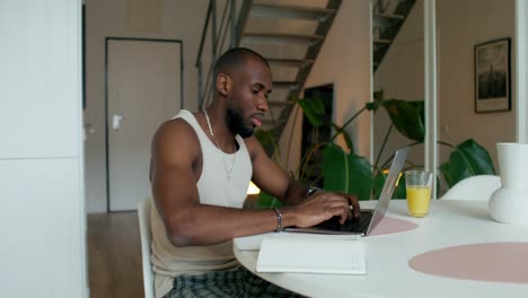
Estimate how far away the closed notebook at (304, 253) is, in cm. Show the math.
Edge pixels: (258, 253), (365, 256)
Real size: about 20.4 cm
Size in pixels = sqrt((365 - 258)^2 + (256 - 253)^2) = 107 px
Focal length: about 490 px
Distance from the camera = focal length * real size / size in pixels = 490 * 20.4 / 107 = 93.4 cm
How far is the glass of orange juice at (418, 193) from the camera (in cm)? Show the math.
Edge pixels: (418, 170), (418, 217)
Real size: about 13.8 cm
Size in pixels = 217 - 170 = 47 px
Distance from the camera = focal length * real size / size in pixels = 490 * 13.8 / 47 = 143.9 cm
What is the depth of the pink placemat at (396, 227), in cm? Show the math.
Edge pixels: (371, 231), (418, 226)
Real size: about 12.5 cm
Size in pixels = sqrt((418 - 371)^2 + (231 - 226)^2) = 47 px
Distance from the camera = focal length * real size / size in pixels = 490 * 12.5 / 47 = 130.3 cm
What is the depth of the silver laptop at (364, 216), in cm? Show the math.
Edge pixels: (290, 231), (409, 147)
Real size: about 37.9 cm
Size in pixels = sqrt((409 - 290)^2 + (231 - 147)^2) = 146 px
Distance from the camera = focal length * real size / size in pixels = 490 * 37.9 / 146 = 127.2 cm
